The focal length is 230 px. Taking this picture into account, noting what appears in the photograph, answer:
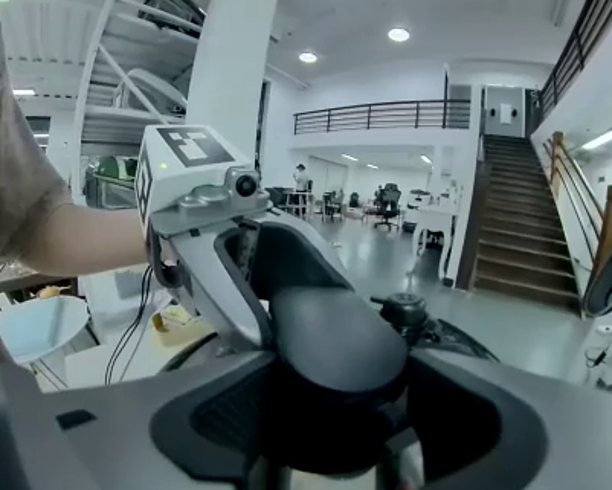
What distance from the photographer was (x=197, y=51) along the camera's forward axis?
82.0 cm

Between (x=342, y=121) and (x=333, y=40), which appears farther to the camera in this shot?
(x=342, y=121)

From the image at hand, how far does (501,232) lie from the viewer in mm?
2244

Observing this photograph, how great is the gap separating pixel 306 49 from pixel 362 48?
1639mm

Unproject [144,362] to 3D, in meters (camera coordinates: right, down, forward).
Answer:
(-0.395, 0.279, 0.476)

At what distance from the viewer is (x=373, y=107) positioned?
19.140 ft

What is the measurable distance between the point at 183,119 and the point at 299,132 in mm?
7147

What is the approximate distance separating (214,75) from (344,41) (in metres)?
6.45

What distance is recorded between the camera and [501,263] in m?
1.97

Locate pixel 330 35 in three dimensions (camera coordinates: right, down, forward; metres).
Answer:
(0.448, -5.523, 4.751)

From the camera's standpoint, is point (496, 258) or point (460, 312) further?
point (496, 258)

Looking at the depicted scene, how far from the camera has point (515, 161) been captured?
319.4cm

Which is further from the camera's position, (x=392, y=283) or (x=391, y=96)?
(x=391, y=96)

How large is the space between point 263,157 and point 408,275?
5.82m

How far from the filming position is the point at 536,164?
2897 mm

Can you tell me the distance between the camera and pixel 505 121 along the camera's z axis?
445.2 cm

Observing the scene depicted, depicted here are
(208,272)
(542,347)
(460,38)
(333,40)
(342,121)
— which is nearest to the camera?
(208,272)

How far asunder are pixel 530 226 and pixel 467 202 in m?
1.37

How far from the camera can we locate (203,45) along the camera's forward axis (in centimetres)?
79.1

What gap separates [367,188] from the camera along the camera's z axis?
269.50 inches

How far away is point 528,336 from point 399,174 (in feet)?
19.53

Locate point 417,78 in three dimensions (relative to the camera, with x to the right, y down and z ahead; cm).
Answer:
(294.4, -465.0, 498.9)

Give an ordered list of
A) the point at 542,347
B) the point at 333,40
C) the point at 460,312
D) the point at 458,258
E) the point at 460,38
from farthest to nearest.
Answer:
the point at 333,40, the point at 460,38, the point at 458,258, the point at 460,312, the point at 542,347
